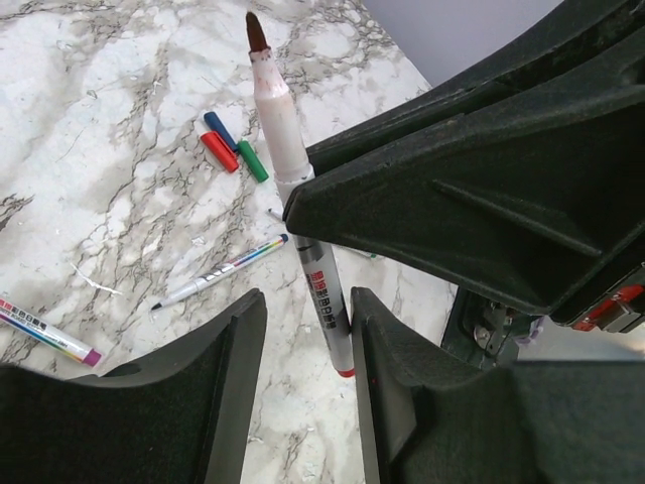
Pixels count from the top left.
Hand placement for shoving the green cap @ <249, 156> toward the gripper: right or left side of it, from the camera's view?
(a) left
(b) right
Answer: (a) left
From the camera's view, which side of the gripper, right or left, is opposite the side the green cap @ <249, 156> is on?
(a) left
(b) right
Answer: (b) right
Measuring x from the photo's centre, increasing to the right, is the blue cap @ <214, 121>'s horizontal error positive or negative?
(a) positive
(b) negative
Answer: (b) negative
